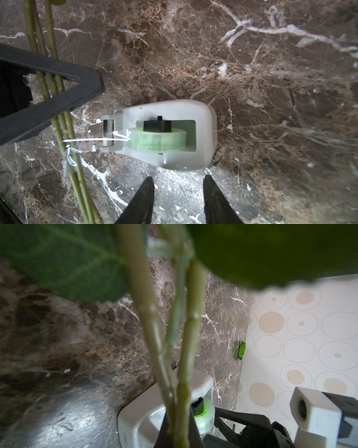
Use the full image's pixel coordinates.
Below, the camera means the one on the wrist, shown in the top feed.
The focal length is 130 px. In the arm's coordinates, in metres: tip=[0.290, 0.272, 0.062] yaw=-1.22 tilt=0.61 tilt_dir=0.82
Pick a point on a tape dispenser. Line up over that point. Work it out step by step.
Tape dispenser: pixel (168, 136)
Where the gripper would land: (192, 162)
Gap right in the image ≈ -0.007 m
Gap up in the image ≈ 0.032 m
Image right, in the arm's axes = (cos(yaw), sin(yaw)) = (cos(-1.22), sin(-1.22)) = (0.344, -0.939)
Image up, in the arm's axes = (-sin(yaw), cos(yaw)) = (0.939, 0.344)
Move = gap right * image right + gap up * image up = -0.007 * (0.344, -0.939) + 0.032 * (0.939, 0.344) = (0.028, 0.018) m
New position = tip + move = (0.290, 0.272) + (0.028, 0.018) = (0.318, 0.290) m
Distance to move = sqrt(0.028^2 + 0.018^2) = 0.033 m
Lined up before the move (within 0.02 m)? 0.033 >= 0.02, so no
